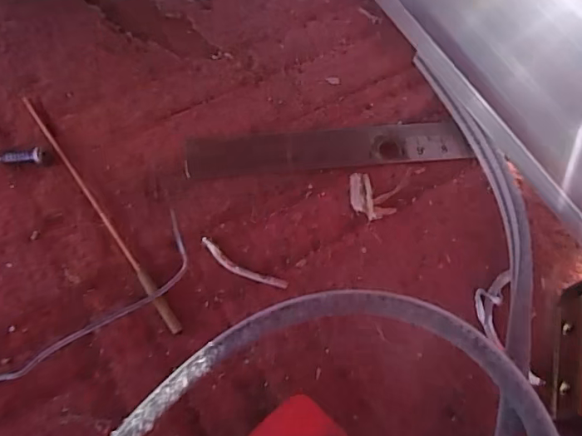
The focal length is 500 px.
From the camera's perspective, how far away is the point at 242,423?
151mm

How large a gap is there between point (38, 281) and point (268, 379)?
8.2cm

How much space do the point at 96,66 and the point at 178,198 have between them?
0.224 ft

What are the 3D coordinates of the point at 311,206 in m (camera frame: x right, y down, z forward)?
(0.007, -0.004, 0.184)

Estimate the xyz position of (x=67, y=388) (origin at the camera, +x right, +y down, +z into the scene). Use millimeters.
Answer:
(-67, 51, 151)

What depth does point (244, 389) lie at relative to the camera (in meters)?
0.155

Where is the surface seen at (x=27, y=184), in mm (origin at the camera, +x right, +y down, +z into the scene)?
(-94, -12, 178)

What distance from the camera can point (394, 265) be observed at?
176mm

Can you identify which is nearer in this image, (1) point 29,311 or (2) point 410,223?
(1) point 29,311

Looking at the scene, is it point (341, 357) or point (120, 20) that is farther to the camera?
point (120, 20)

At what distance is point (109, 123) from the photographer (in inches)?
7.55

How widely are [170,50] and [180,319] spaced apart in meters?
0.113

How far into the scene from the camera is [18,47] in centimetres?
20.1

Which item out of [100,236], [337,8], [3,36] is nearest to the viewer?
[100,236]

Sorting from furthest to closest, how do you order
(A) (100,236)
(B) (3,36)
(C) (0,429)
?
(B) (3,36) → (A) (100,236) → (C) (0,429)

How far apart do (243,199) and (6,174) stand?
85 mm

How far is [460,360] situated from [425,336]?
1.3 centimetres

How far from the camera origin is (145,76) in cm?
20.2

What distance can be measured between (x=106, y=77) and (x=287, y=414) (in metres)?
0.145

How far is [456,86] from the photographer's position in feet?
0.650

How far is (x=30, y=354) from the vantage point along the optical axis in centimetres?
15.5

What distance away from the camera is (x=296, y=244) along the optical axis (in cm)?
17.7

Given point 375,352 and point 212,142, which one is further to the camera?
point 212,142
